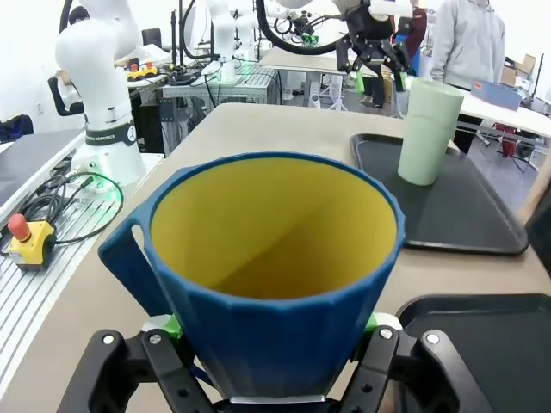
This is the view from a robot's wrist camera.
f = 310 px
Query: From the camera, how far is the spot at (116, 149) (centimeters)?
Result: 63.1 cm
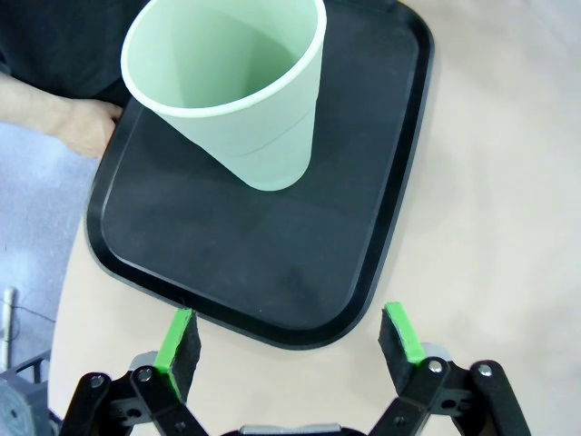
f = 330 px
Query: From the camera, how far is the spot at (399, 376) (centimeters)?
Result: 10.0 cm
